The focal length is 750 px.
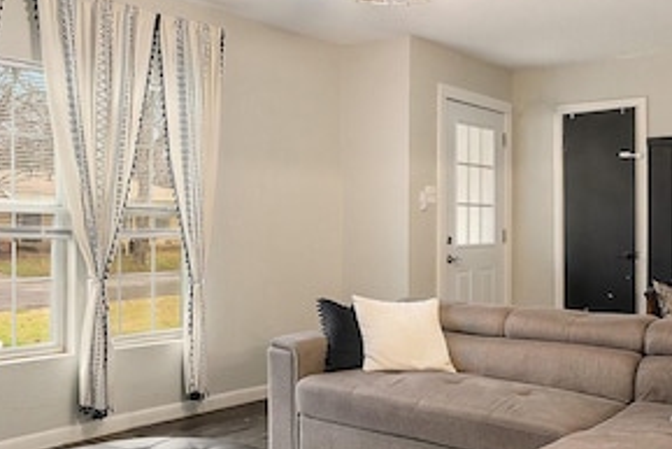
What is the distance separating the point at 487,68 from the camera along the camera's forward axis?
633 cm

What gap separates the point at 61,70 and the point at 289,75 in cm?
181

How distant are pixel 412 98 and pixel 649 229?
2.21 m

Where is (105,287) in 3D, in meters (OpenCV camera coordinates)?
(-1.28, 0.34, 4.25)

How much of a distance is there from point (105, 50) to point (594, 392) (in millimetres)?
3127

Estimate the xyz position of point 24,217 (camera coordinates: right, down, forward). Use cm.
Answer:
(-167, -4, 410)

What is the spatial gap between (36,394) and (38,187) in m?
1.10

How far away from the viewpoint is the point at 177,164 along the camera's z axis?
4584 millimetres

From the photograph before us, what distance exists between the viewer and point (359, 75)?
226 inches

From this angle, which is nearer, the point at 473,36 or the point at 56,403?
the point at 56,403

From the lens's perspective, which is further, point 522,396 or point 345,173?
point 345,173

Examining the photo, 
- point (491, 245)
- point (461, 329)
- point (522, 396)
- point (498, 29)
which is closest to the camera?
point (522, 396)

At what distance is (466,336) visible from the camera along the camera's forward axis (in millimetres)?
4082

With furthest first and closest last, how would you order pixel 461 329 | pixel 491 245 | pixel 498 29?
pixel 491 245
pixel 498 29
pixel 461 329

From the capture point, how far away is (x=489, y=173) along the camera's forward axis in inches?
252

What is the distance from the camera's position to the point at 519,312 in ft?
13.2

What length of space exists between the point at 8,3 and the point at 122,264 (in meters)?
1.58

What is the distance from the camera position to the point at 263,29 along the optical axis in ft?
17.2

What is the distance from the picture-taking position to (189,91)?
15.3 ft

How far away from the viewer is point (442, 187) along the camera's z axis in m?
5.76

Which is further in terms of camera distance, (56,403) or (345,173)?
(345,173)

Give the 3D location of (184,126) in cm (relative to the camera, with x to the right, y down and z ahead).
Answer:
(-93, -61, 466)

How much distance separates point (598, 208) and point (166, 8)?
379 centimetres
